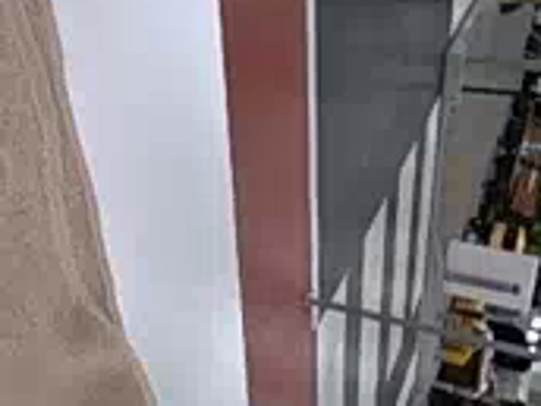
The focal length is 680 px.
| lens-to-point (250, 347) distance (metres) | 2.99 |
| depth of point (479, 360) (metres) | 9.13 |
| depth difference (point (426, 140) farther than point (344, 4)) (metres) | 2.90 |
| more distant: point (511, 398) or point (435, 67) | point (511, 398) |
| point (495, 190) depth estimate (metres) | 12.18 |
